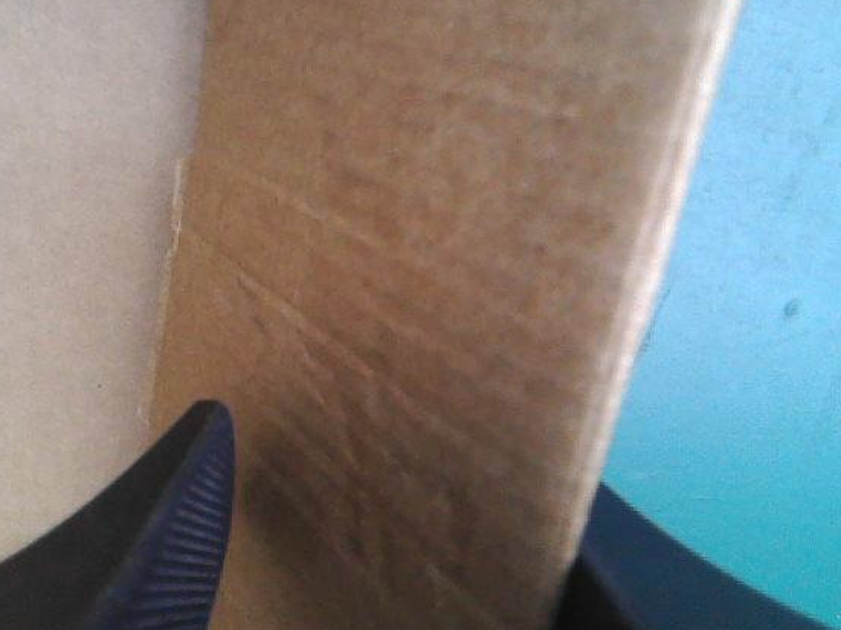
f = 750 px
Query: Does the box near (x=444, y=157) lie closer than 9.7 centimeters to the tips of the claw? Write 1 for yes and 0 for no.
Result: 1
